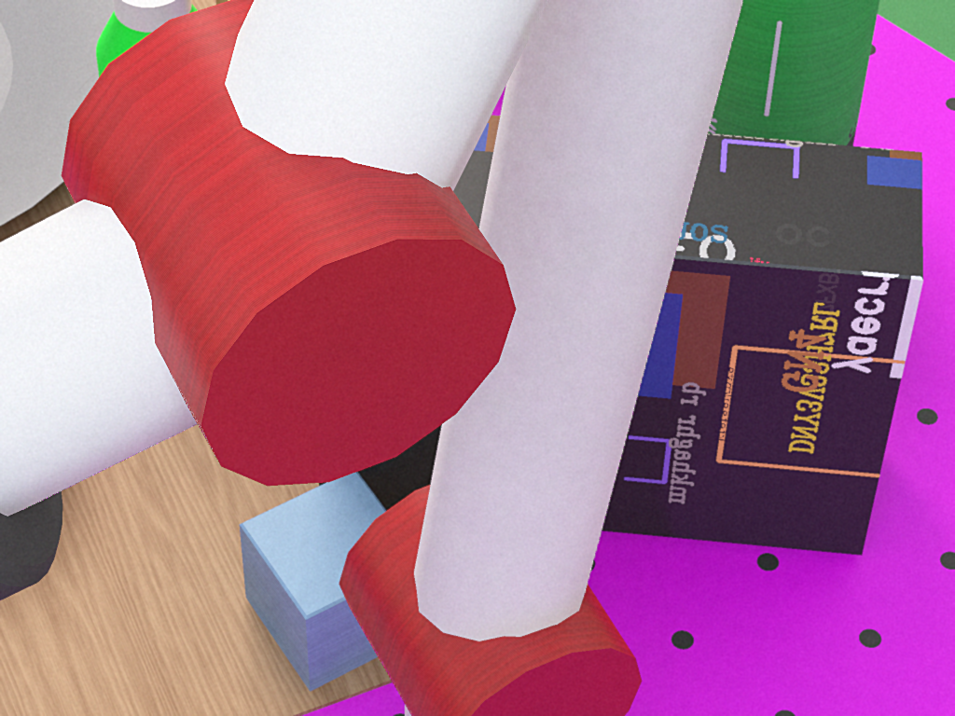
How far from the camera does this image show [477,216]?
88.0cm

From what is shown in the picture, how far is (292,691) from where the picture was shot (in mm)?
945

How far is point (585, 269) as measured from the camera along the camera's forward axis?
0.602 metres

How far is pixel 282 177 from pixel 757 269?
17.15 inches

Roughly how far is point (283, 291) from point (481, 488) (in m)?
0.229

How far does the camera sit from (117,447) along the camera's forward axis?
0.484 metres

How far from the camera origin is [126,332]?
468mm

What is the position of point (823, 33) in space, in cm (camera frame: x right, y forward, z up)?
(13.1, 100.3, 12.3)

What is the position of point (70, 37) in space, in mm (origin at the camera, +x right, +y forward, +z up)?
(-175, 1140, 138)

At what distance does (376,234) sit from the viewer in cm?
44.6

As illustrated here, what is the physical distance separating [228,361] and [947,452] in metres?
0.617

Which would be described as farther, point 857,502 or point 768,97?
point 768,97

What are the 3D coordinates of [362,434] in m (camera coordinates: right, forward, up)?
(-0.021, 0.481, -0.014)

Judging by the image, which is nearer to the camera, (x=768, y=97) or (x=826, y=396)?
(x=826, y=396)

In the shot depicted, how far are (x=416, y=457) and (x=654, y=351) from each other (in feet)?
0.359

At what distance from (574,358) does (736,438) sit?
0.326m

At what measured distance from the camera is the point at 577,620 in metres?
0.711

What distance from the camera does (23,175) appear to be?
1083mm

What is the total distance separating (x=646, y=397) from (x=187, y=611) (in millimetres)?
187

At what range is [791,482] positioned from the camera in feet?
3.138

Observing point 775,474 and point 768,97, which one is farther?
point 768,97
